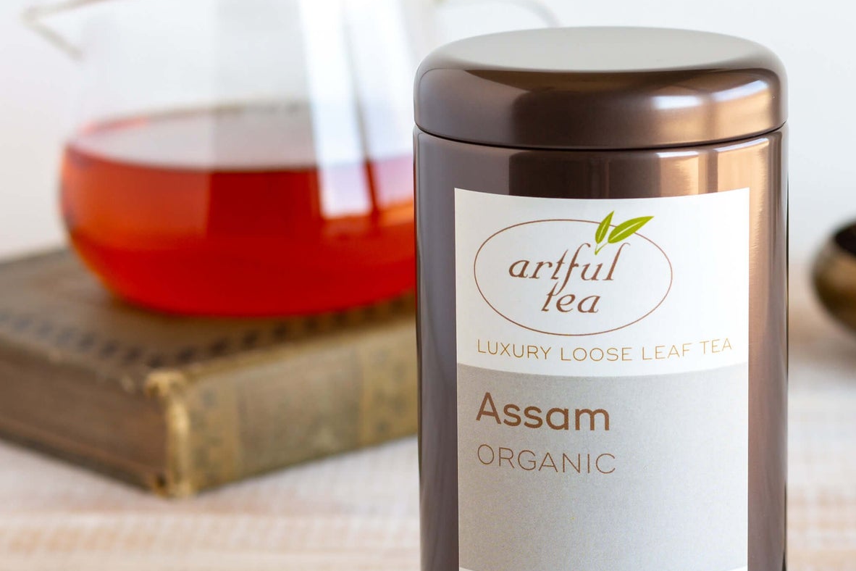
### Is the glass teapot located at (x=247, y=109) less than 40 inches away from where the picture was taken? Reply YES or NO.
YES

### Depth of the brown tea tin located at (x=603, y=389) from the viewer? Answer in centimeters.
Around 51.5 centimeters

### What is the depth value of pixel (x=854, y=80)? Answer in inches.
Around 38.6 inches

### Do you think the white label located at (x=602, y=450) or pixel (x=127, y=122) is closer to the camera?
The white label located at (x=602, y=450)

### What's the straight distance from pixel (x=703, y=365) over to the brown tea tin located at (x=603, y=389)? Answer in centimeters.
Around 2.3 centimeters

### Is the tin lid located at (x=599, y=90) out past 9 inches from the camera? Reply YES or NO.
YES

